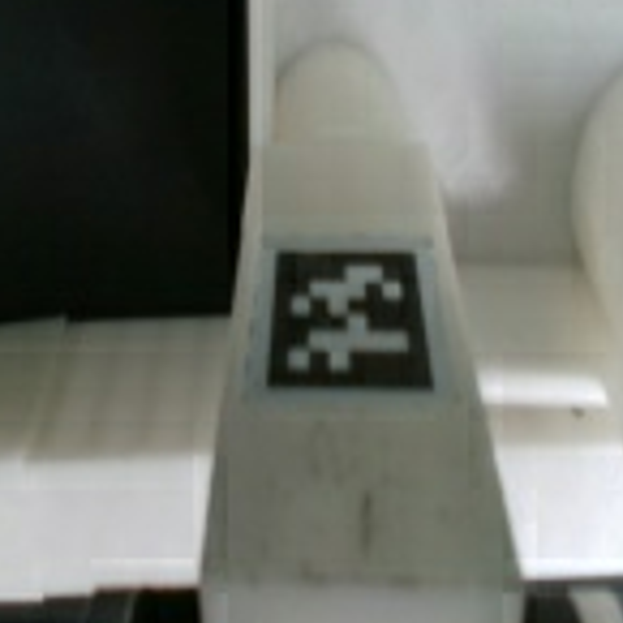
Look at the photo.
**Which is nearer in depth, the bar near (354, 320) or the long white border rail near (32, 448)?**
bar

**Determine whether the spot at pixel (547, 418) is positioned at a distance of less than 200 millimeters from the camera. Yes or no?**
Yes

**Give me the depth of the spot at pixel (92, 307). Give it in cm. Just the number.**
15.7

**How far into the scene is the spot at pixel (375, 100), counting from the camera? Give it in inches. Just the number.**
5.4

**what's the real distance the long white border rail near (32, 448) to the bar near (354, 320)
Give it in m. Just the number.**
0.080

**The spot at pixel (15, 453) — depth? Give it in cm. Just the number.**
13.5

